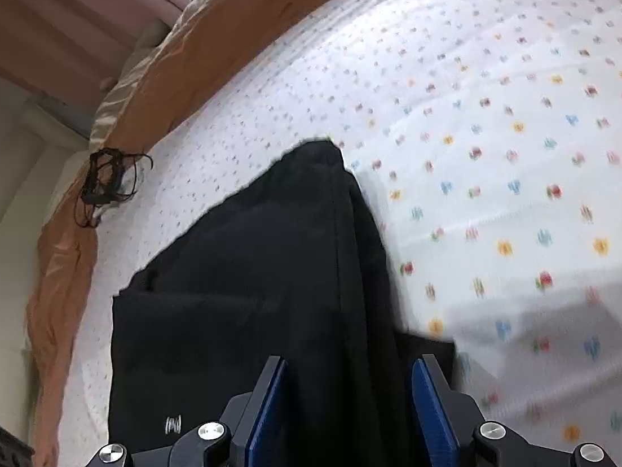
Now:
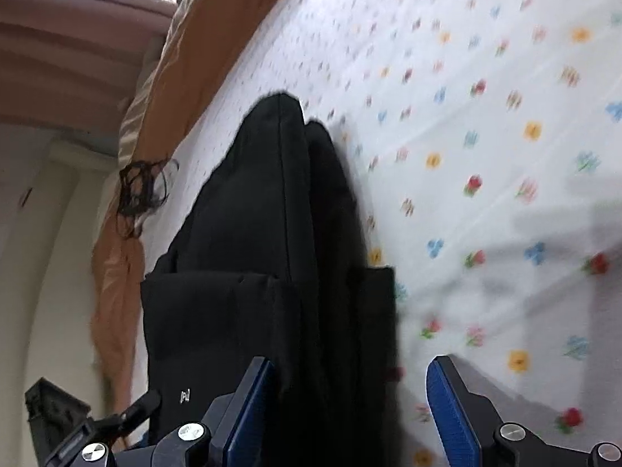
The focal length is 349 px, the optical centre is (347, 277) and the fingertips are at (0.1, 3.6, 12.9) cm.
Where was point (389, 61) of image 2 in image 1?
[453, 131]
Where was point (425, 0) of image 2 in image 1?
[494, 78]
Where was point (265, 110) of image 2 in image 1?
[313, 152]
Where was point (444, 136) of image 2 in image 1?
[514, 228]
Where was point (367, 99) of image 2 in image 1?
[426, 163]
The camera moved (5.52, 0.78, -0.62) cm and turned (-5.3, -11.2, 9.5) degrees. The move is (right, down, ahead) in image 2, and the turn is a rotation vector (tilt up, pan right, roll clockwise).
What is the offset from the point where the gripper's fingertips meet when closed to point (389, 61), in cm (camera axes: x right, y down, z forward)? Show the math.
Match in image 1: (453, 131)
Lens distortion: significant, but it mostly cancels in the depth
Without the rotation = (453, 131) rotated by (5.3, 11.2, -9.5) degrees = (508, 54)
Parallax in x = 508 − 389 = 119 px
Pixels from centre = 508 − 347 = 161 px
Depth = (focal length × move right − pixels from centre × move ahead) ÷ parallax = (349 × 5.52 − 161 × (-0.62)) ÷ 119 = (1926.48 − (-99.82)) ÷ 119 = 2026.3 ÷ 119 = 17.0 cm
Right of the camera ≈ 2.4 cm
Down from the camera ≈ -12.2 cm
Offset = (right, down, depth) − fingertips = (2.4, -12.2, 17.0) − (0.1, 3.6, 12.9) = (2.3, -15.8, 4.1) cm
Between the fingers? no
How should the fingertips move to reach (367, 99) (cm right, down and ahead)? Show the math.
Match in image 1: (426, 163)
Lens distortion: significant, but it mostly cancels in the depth
Without the rotation = (426, 163) rotated by (5.3, 11.2, -9.5) degrees = (481, 99)
Parallax in x = 481 − 367 = 114 px
Pixels from centre = 481 − 347 = 134 px
Depth = (focal length × move right − pixels from centre × move ahead) ÷ parallax = (349 × 5.52 − 134 × (-0.62)) ÷ 114 = (1926.48 − (-83.08)) ÷ 114 = 2009.56 ÷ 114 = 17.6 cm
Right of the camera ≈ 1.1 cm
Down from the camera ≈ -9.9 cm
Offset = (right, down, depth) − fingertips = (1.1, -9.9, 17.6) − (0.1, 3.6, 12.9) = (1.0, -13.5, 4.7) cm
Between the fingers? no
